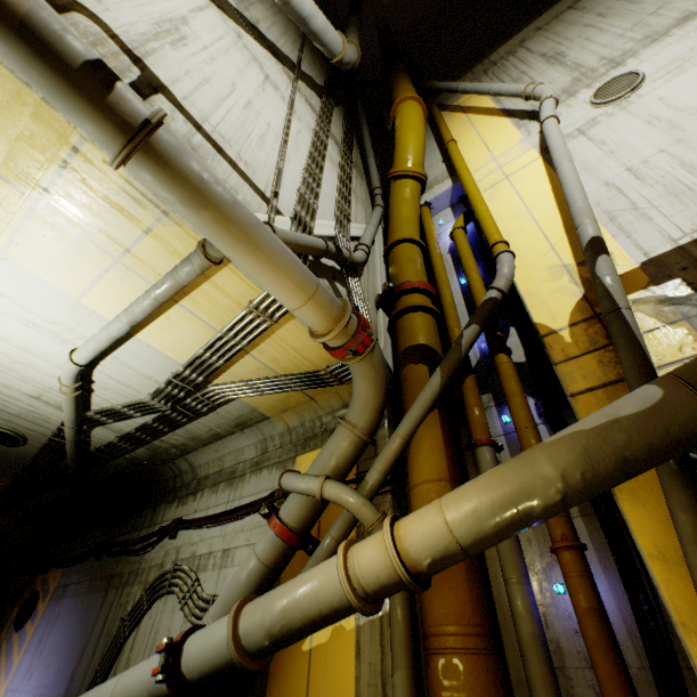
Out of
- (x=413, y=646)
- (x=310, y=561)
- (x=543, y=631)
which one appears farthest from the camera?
(x=310, y=561)

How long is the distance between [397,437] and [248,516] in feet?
10.7

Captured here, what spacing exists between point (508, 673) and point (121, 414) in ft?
21.8

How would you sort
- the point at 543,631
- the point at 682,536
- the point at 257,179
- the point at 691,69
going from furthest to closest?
the point at 691,69 → the point at 257,179 → the point at 543,631 → the point at 682,536

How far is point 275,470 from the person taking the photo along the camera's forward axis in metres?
6.56

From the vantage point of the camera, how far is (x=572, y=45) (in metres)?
8.55

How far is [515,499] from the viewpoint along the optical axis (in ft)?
9.22

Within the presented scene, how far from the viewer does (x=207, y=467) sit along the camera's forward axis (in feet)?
26.0

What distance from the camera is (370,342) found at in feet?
14.3

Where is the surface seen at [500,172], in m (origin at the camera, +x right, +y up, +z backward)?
(3.11, 3.60, -7.44)

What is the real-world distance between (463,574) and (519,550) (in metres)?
0.63

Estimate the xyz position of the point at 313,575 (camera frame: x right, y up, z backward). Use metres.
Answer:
(-0.34, -2.17, -3.51)

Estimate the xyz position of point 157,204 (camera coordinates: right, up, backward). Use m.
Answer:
(-1.98, 1.50, -3.78)

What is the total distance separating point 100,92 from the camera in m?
2.64

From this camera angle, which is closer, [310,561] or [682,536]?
[682,536]

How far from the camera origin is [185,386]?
19.2 feet

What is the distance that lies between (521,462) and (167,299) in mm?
4152

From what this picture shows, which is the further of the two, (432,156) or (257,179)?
(432,156)

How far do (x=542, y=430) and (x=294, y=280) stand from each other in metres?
3.54

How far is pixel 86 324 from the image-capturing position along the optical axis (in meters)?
5.11

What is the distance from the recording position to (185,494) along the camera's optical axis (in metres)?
7.93

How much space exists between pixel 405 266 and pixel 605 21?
7.57 metres
